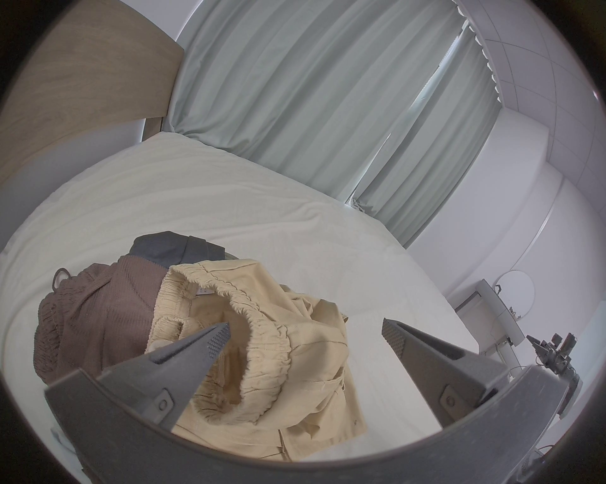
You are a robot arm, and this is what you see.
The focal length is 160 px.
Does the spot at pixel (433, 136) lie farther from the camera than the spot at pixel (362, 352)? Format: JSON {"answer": true}
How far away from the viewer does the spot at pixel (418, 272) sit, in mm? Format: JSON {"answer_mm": 988}
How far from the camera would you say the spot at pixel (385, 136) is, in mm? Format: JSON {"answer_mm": 1035}
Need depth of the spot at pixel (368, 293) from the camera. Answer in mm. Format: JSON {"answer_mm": 465}
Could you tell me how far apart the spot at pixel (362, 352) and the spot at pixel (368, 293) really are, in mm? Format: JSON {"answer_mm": 205}
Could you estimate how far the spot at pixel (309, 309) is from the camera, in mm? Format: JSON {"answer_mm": 234}
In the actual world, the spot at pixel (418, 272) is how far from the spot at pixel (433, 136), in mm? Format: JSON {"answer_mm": 1217}
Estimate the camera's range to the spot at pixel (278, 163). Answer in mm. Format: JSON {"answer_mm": 1031}
